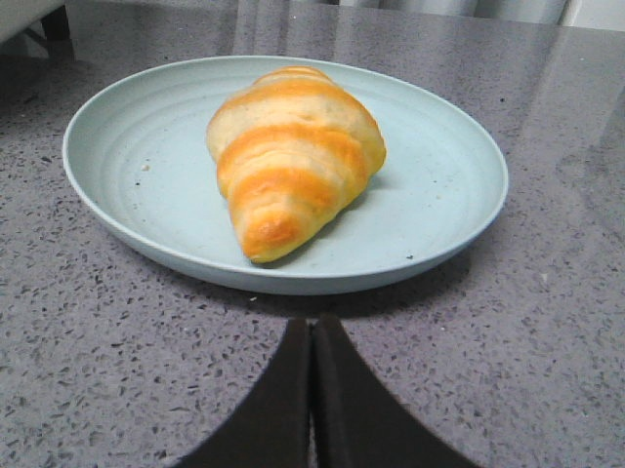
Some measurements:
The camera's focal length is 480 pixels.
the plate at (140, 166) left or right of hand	left
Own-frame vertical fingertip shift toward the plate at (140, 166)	up
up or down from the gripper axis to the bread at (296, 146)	up
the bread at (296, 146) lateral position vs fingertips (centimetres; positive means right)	-0.7
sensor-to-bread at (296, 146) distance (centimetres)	19.4
